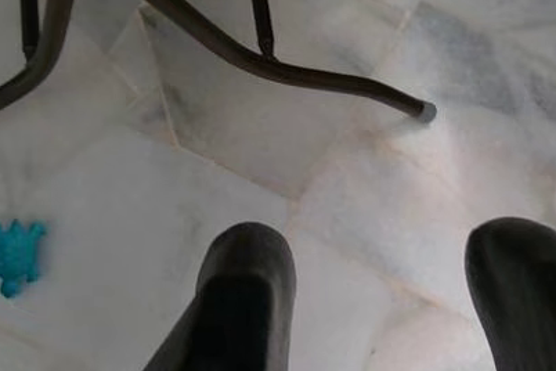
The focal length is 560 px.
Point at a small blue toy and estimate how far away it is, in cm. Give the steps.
Pixel: (14, 255)
Edge pixels: (12, 297), (14, 220)
Size in the image = sqrt((14 - 12)**2 + (297 - 220)**2) = 77 px
True size ~ 9.0 cm
Distance from the camera = focal length * true size / size in the image = 560 * 9.0 / 77 = 65.5 cm
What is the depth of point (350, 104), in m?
0.733
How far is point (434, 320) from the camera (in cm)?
66.9
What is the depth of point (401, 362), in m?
0.657
